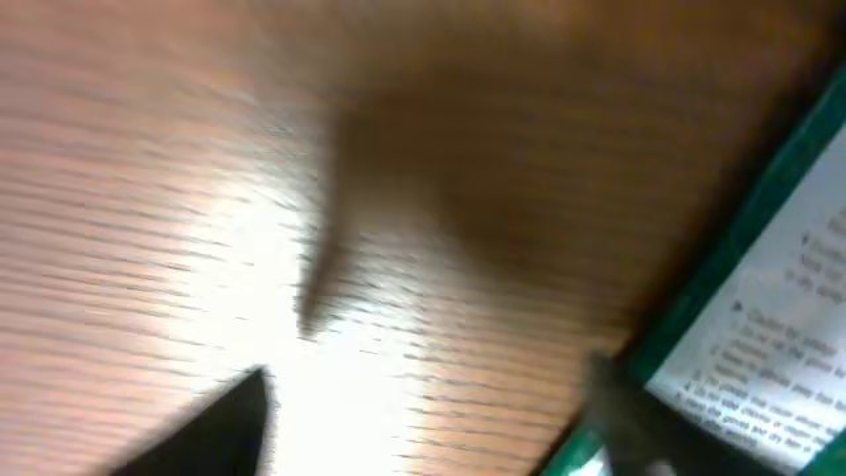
Q: Give the straight-line distance between the green packet and the tool tip. (Unit: cm) Number only.
A: 7.2
